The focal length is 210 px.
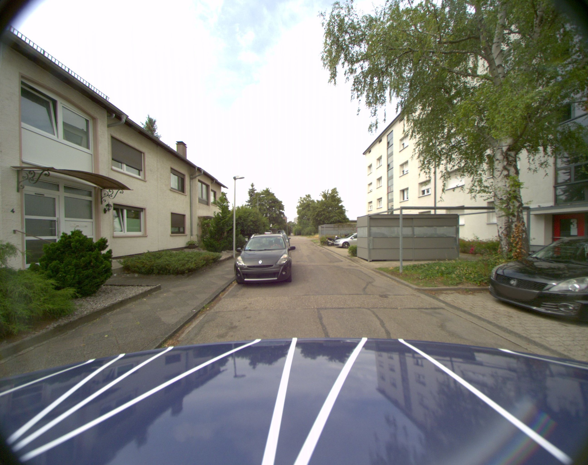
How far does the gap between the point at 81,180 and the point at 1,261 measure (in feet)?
16.5

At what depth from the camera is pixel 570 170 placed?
8.86m

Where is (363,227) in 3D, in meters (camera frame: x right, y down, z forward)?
(3.46, -0.37, 10.51)

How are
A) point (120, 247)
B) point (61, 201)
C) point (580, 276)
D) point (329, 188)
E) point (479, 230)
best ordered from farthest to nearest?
point (329, 188)
point (479, 230)
point (120, 247)
point (61, 201)
point (580, 276)

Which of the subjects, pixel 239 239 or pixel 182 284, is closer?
pixel 182 284

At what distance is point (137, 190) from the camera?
9853mm

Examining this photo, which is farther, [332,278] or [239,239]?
[239,239]

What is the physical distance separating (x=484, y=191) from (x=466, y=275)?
2849 millimetres

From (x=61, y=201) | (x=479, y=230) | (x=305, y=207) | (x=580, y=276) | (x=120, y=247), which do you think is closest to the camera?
(x=580, y=276)

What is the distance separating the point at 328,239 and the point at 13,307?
20664mm

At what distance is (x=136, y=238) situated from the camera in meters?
9.74

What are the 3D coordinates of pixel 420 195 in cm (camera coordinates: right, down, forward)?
(1173, -371, 1931)

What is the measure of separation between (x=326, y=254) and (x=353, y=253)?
373 cm

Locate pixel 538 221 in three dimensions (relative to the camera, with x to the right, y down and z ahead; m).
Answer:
(11.76, -0.66, 9.97)

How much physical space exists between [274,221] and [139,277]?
132 ft

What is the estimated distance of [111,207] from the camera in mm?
8524

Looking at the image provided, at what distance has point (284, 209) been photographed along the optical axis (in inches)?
1825

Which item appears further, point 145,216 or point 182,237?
point 182,237

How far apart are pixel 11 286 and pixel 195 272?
4008 millimetres

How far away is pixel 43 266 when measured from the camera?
144 inches

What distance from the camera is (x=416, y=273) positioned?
7.05 meters

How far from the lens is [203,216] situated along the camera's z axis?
1610 centimetres

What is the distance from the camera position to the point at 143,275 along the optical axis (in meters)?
6.20
